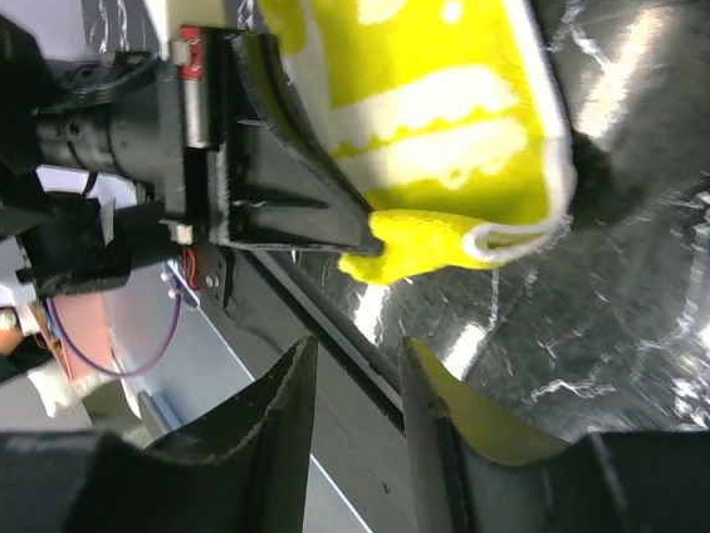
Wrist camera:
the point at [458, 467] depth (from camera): 62 mm
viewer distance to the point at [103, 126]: 233 mm
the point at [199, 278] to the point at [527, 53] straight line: 400 mm
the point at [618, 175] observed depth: 187 mm
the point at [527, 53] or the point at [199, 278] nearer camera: the point at [527, 53]
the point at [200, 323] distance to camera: 553 mm
